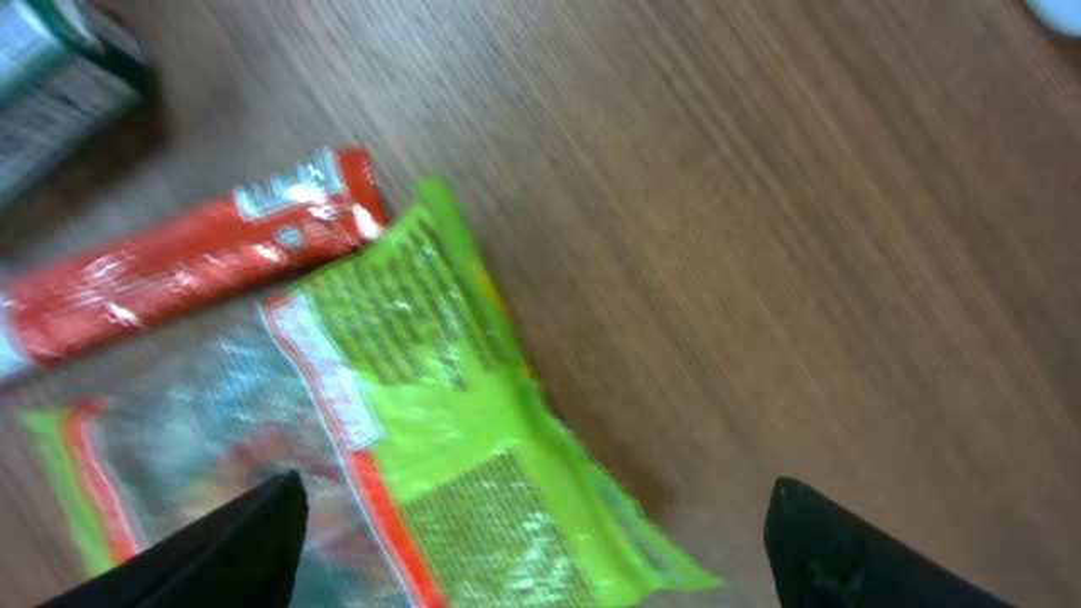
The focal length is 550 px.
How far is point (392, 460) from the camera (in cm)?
15.9
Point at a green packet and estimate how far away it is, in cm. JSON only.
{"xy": [365, 389], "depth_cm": 16.1}
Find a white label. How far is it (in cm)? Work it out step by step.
Pixel: (298, 186)
Opposite edges: (239, 208), (336, 169)
Size in the image = √((336 - 239)² + (208 - 169)²) = 105 px
Real size ≈ 3.3 cm
Distance from the camera = focal length × real size / size in the image = 550 × 3.3 / 105 = 17.3 cm
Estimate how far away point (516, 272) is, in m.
0.184
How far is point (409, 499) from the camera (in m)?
0.159
